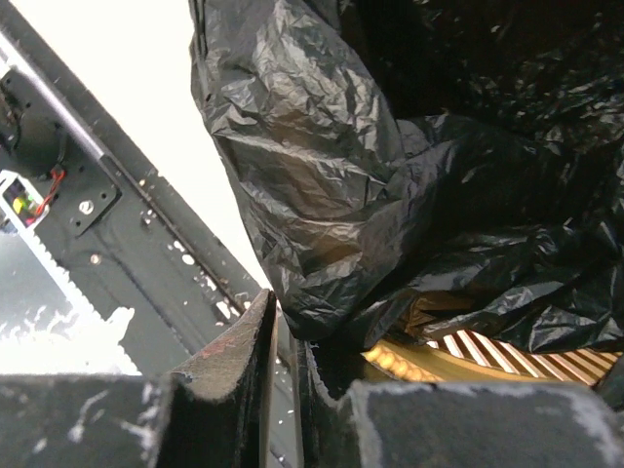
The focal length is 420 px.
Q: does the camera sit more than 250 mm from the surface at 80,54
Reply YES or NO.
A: YES.
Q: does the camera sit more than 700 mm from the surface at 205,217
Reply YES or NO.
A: NO.
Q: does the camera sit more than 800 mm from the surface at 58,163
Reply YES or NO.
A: NO.
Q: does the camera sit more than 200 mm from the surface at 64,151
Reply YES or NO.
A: YES.
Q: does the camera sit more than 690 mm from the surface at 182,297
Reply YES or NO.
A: NO.
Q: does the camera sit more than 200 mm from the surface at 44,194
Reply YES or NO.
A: YES.
